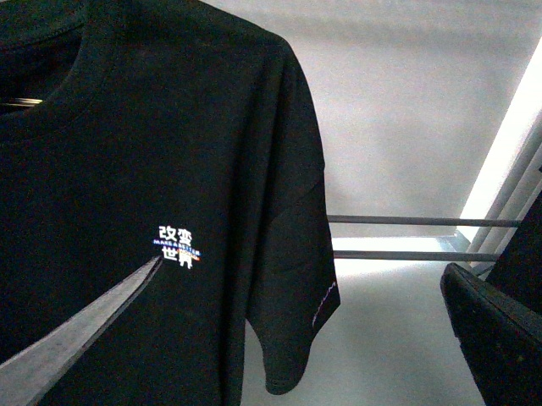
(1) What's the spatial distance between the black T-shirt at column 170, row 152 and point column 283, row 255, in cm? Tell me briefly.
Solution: Roughly 13.9 cm in a straight line.
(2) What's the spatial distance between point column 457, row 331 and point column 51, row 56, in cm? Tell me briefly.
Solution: Roughly 27.8 cm in a straight line.
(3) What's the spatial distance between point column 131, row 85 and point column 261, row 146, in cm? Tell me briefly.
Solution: Roughly 10.4 cm in a straight line.
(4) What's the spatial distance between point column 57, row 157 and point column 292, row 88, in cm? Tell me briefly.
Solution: Roughly 18.3 cm in a straight line.
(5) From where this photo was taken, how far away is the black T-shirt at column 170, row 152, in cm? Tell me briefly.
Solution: Approximately 26.9 cm.
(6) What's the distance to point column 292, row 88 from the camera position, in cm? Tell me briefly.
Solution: 26.6 cm, roughly.
